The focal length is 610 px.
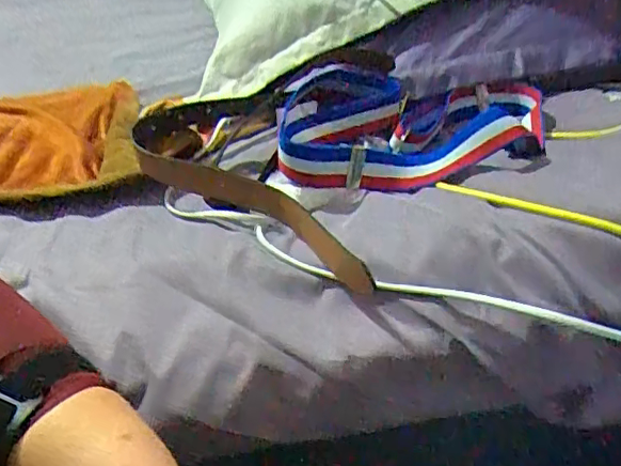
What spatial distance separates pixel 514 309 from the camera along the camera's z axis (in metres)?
0.348

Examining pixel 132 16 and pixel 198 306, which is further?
pixel 132 16

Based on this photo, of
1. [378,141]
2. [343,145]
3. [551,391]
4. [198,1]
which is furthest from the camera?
[198,1]

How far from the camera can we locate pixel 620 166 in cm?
44.6

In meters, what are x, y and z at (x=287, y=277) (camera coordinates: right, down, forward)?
(-0.014, 0.028, 0.380)

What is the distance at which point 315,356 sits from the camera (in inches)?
13.90

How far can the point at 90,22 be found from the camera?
1.129 metres

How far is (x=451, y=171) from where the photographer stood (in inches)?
17.69

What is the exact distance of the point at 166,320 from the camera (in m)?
0.367

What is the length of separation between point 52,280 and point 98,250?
0.127 ft

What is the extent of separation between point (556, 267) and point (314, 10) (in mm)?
376

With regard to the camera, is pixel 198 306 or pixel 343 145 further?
pixel 343 145

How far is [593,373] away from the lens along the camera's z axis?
13.55 inches

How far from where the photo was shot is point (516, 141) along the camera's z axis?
0.444 m

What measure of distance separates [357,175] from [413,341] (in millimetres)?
144

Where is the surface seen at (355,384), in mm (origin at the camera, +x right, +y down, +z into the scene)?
(26, 88, 355)

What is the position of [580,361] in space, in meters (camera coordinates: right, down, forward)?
(0.153, 0.073, 0.345)

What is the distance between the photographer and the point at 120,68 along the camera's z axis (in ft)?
3.489

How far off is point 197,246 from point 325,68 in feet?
0.729

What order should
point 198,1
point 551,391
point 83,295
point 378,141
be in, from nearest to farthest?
point 551,391 < point 83,295 < point 378,141 < point 198,1

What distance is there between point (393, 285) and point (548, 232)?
0.101m

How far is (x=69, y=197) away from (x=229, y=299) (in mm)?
188

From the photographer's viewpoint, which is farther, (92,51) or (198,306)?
(92,51)
